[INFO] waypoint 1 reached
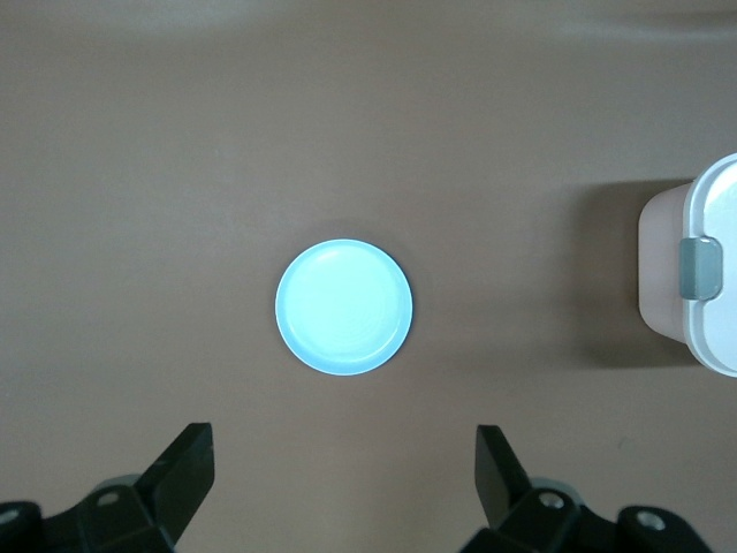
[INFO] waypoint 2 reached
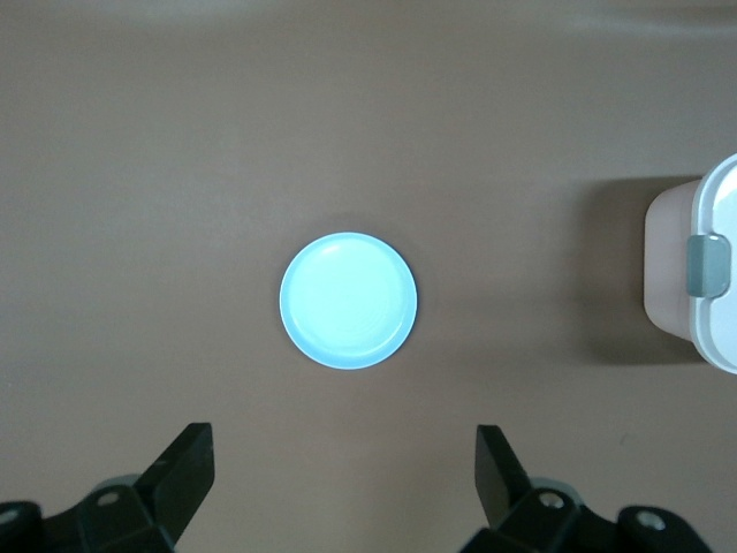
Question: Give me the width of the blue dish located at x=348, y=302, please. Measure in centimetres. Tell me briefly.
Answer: About 18.8 cm.

